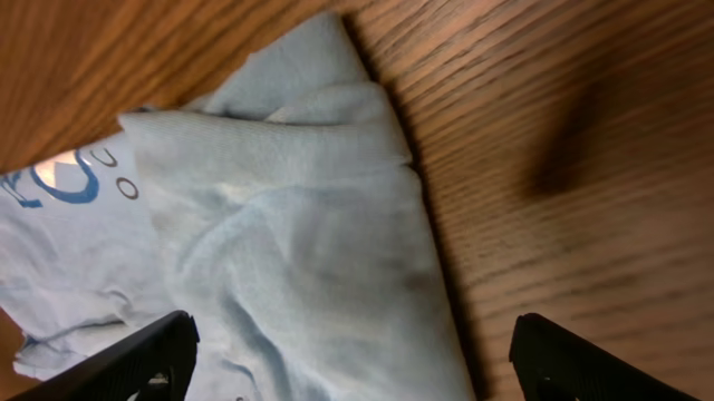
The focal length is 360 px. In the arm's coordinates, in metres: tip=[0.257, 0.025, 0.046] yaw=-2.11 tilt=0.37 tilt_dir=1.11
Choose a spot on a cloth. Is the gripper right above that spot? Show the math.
Cloth: pixel (276, 215)
Going straight down, the gripper lands at: (400, 242)
Error right in the image ≈ -0.047 m
Error up in the image ≈ 0.005 m
Image right, in the arm's axes = (cos(yaw), sin(yaw)) = (cos(-2.11), sin(-2.11)) = (-0.513, -0.858)
Image up, in the arm's axes = (-sin(yaw), cos(yaw)) = (0.858, -0.513)
Move = error right × image right + error up × image up = -0.047 × (-0.513, -0.858) + 0.005 × (0.858, -0.513) = (0.028, 0.038) m
Target = tip + move = (0.257, 0.025) + (0.028, 0.038) = (0.285, 0.063) m
Distance to move = √(0.028² + 0.038²) = 0.047 m
Lined up (within 0.02 m)? 0.047 ≥ 0.02, so no
